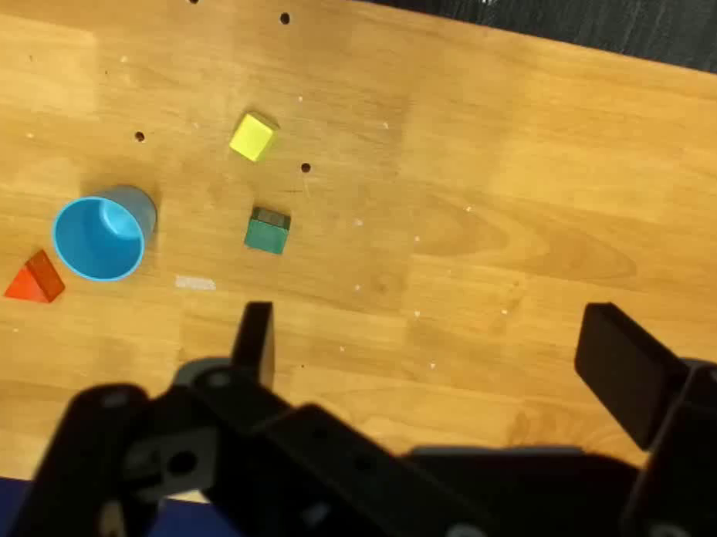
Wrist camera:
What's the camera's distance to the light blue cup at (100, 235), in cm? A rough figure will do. Its depth is about 53 cm.
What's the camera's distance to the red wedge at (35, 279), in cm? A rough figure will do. Its depth is about 56 cm.
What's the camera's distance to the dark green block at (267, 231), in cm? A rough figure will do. Its depth is about 52 cm.
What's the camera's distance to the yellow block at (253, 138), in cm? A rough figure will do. Its depth is about 51 cm.
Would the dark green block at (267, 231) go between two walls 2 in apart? yes
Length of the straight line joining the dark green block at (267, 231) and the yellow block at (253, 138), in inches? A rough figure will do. Approximately 3 in.
